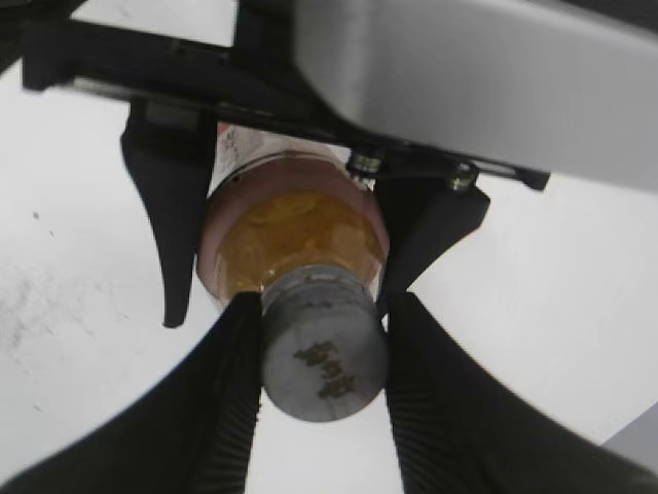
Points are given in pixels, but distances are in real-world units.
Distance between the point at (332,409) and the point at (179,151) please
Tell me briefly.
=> Somewhere around 68 millimeters.
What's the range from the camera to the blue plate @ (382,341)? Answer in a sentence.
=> I don't see a blue plate.
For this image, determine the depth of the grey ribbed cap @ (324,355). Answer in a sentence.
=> I'd estimate 98 millimeters.
